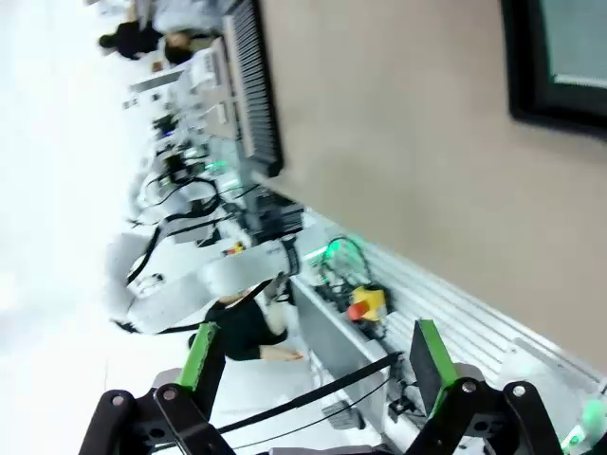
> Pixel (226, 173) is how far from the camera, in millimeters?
2136 millimeters
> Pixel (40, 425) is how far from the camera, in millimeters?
2263 millimeters
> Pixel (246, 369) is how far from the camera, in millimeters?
3226 millimeters
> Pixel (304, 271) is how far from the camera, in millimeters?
1031 millimeters
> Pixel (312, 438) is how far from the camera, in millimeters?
2269 millimeters
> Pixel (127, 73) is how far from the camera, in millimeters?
3712 millimeters
